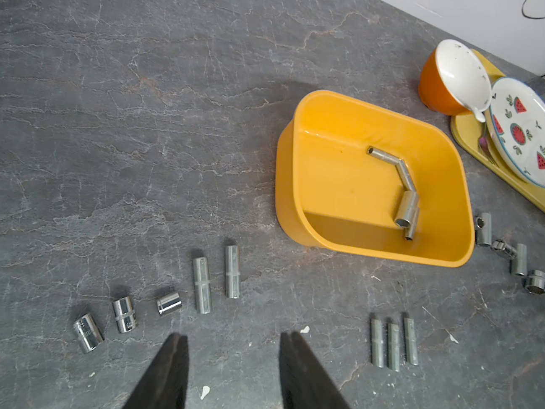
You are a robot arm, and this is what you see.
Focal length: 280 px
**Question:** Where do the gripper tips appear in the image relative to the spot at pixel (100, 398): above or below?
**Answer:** above

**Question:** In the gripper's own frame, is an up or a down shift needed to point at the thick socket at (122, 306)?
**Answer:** down

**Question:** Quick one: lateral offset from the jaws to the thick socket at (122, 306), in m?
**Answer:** left by 0.093 metres

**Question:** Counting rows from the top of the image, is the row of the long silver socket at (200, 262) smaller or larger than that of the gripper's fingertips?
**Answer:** smaller

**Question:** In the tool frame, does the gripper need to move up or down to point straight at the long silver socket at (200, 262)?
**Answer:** down

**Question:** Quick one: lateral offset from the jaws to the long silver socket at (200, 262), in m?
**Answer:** left by 0.031 metres

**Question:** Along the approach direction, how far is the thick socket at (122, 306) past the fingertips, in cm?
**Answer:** 10.7 centimetres

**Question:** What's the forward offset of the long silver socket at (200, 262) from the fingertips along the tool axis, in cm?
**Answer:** 15.0 centimetres

